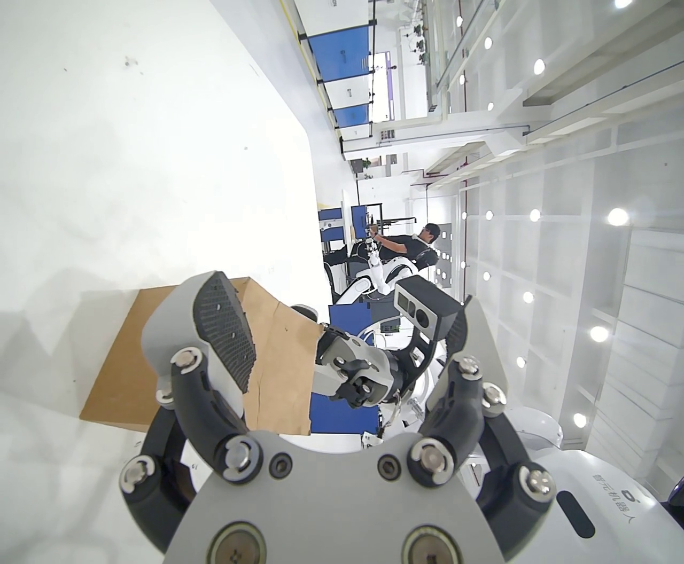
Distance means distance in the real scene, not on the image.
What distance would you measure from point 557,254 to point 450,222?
279.6 cm

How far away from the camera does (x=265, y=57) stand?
7.304ft

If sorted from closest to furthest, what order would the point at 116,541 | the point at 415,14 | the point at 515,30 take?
the point at 116,541 → the point at 515,30 → the point at 415,14

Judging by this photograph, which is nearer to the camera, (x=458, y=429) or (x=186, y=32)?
(x=458, y=429)

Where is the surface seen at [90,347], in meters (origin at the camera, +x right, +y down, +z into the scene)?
(-0.132, 0.032, 0.131)

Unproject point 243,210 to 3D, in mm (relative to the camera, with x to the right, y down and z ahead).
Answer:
(-111, -98, 317)

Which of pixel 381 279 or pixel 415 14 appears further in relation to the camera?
pixel 415 14

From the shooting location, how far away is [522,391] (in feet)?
16.920

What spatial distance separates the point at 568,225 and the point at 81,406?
5447 millimetres

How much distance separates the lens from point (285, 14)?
2836 millimetres

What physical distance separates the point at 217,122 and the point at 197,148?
2.31 inches

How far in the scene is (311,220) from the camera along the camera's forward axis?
2.221 ft

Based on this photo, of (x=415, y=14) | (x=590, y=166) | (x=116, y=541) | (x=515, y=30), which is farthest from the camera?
(x=415, y=14)

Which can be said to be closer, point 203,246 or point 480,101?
point 203,246

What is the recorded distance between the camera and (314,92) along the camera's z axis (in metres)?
4.117

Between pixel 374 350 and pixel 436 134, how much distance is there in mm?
6107

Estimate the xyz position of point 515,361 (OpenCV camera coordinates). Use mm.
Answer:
(3888, 1543, 5293)

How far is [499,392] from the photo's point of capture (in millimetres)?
82

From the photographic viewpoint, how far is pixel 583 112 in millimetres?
2992

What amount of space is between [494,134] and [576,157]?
4.990 feet

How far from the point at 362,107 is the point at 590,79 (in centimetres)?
355.9

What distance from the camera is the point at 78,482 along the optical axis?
0.115m

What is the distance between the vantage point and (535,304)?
4646 millimetres
